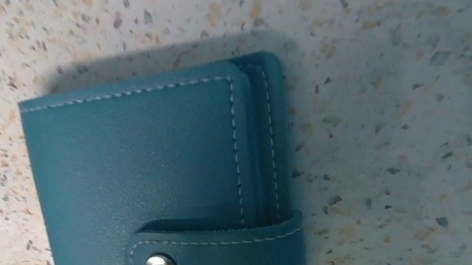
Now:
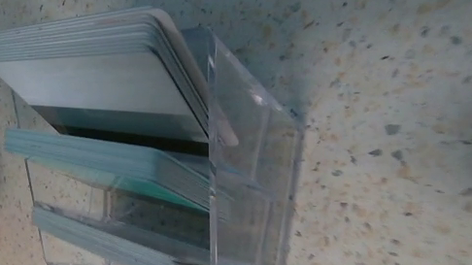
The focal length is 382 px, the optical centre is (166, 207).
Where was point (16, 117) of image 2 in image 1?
out of view
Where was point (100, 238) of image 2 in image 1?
out of view
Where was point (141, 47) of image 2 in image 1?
moved
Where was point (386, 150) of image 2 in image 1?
out of view
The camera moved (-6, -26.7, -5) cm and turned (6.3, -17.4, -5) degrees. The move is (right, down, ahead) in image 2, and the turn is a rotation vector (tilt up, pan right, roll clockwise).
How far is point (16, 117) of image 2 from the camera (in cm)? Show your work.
Match in image 1: out of view, so can't triangulate
Depth by eye ≈ 27.5 cm
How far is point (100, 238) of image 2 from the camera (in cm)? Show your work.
Match in image 1: out of view, so can't triangulate
Depth by eye ≈ 14.4 cm
